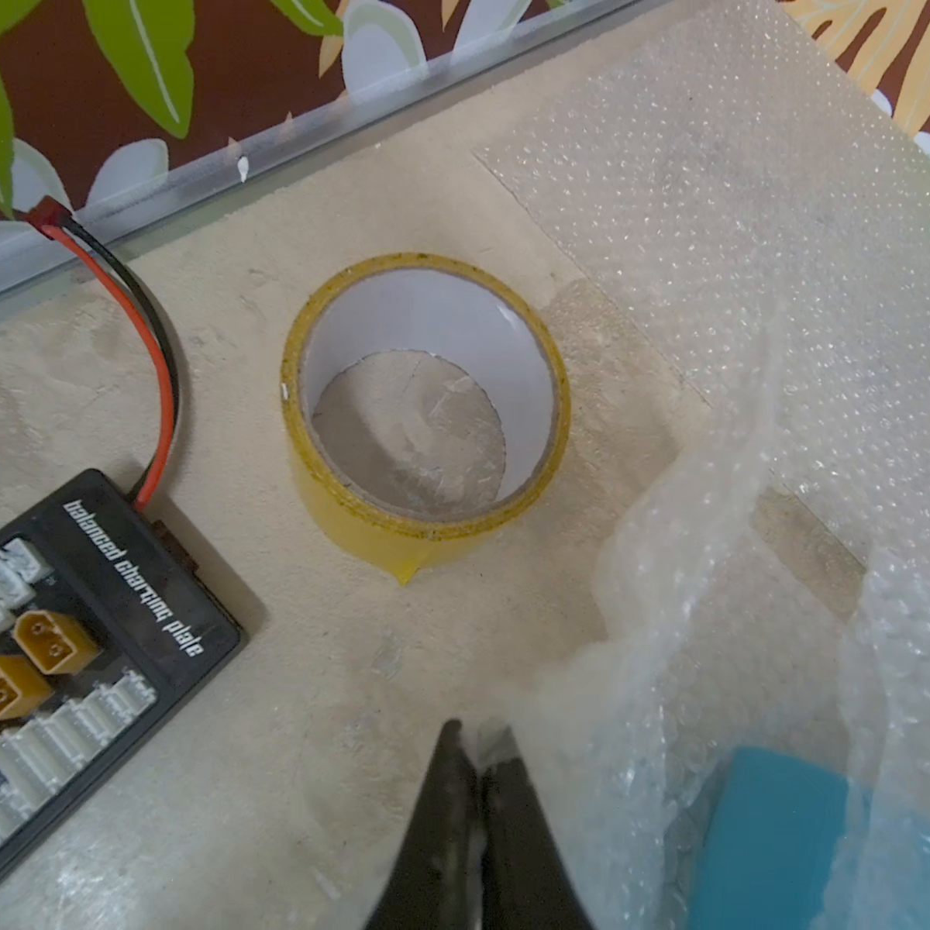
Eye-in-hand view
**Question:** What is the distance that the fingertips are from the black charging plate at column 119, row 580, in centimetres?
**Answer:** I'd put it at 11.4 cm.

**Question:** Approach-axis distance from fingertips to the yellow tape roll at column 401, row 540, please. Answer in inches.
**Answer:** That'd be 2.3 in.

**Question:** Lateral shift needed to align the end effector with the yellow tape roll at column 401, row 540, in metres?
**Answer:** About 0.020 m to the left, I think.

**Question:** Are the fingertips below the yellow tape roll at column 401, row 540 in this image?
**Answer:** Yes.

